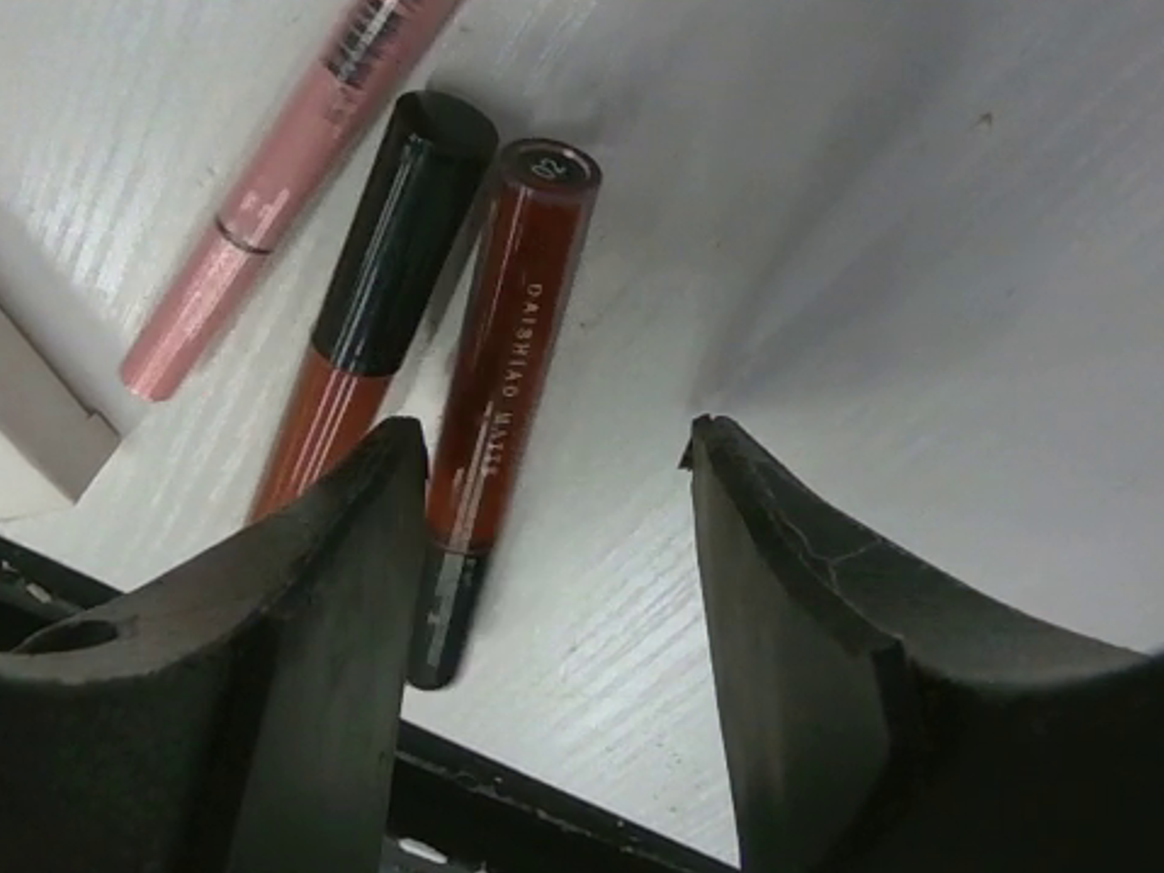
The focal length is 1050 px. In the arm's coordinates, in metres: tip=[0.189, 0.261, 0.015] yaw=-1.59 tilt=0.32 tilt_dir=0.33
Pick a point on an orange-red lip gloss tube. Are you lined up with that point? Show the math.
Orange-red lip gloss tube: at (545, 173)
Where the gripper would land: (562, 392)
Error right in the picture ≈ -0.001 m
Error up in the picture ≈ 0.039 m
Picture right, in the arm's axes = (cos(yaw), sin(yaw)) = (cos(-1.59), sin(-1.59)) = (-0.019, -1.000)
Picture up, in the arm's axes = (-sin(yaw), cos(yaw)) = (1.000, -0.019)
Move = error right · picture right + error up · picture up = -0.001 · (-0.019, -1.000) + 0.039 · (1.000, -0.019) = (0.039, 0.000) m
Goal = tip + move = (0.189, 0.261) + (0.039, 0.000) = (0.228, 0.261) m
Distance to move = √(0.039² + 0.000²) = 0.039 m
Lined up (within 0.02 m)? 0.039 ≥ 0.02, so no
